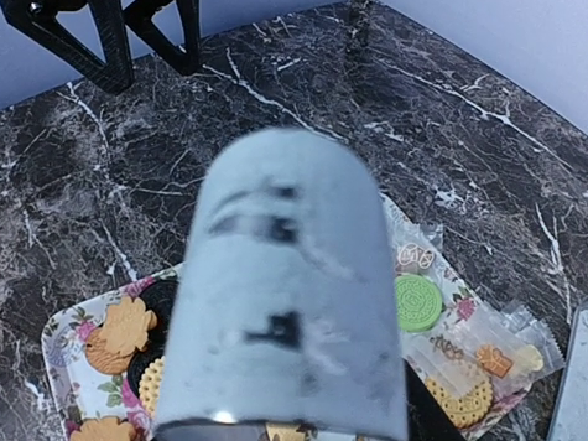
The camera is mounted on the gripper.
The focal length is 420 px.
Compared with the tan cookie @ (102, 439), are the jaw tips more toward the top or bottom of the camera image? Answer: top
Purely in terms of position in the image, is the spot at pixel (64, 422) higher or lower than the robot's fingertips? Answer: lower
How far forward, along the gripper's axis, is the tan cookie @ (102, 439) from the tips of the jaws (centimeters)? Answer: 4.4 cm
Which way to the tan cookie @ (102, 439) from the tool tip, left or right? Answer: left
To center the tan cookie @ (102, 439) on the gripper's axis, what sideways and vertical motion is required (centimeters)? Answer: left by 12.3 cm, then down by 14.8 cm
